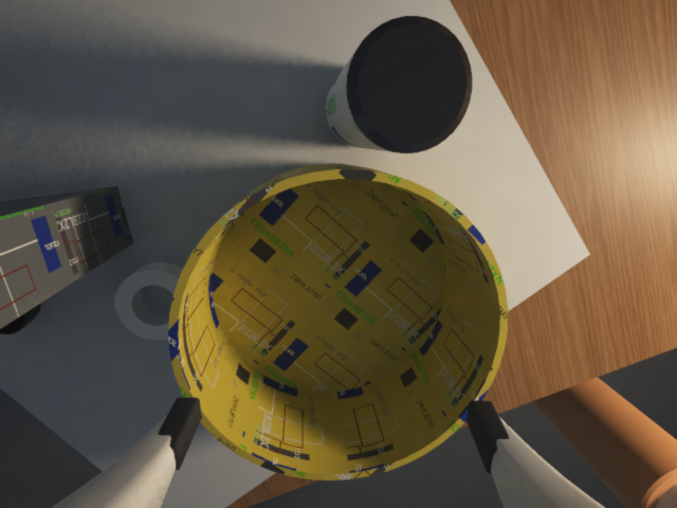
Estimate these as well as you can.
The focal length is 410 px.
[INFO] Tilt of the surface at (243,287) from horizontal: 0 degrees
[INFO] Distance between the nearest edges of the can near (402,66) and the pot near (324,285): 11 mm
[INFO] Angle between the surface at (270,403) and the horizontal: 88 degrees
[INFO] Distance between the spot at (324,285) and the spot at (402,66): 188 mm
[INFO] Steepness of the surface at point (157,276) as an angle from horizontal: 1 degree
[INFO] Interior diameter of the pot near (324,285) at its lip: 188 mm
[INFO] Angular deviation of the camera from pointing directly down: 17 degrees
